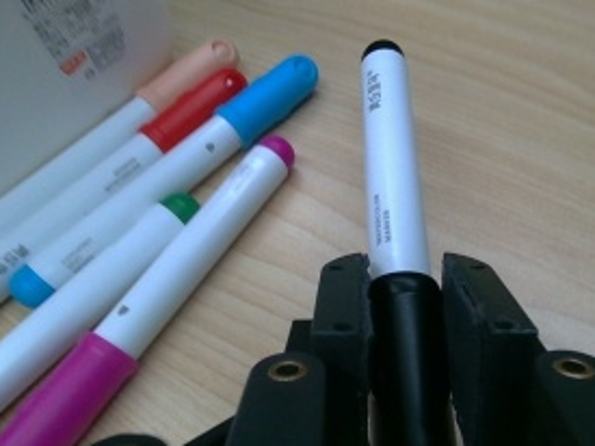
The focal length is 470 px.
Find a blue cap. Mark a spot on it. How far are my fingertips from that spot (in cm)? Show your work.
Where the fingertips would meet: at (402, 287), depth: about 11.2 cm
Blue cap: at (269, 100), depth: about 17.8 cm
Ahead = object depth - fingertip depth = 17.8 - 11.2 = 6.6 cm
Right of the fingertips: about -4.5 cm
Down from the fingertips: about -6.7 cm
Total distance = sqrt(ahead^2 + right^2 + down^2) = sqrt(6.6^2 + (-4.5)^2 + (-6.7)^2) = 10.4 cm
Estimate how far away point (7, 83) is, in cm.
14.3
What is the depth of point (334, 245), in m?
0.162
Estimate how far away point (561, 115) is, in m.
0.187
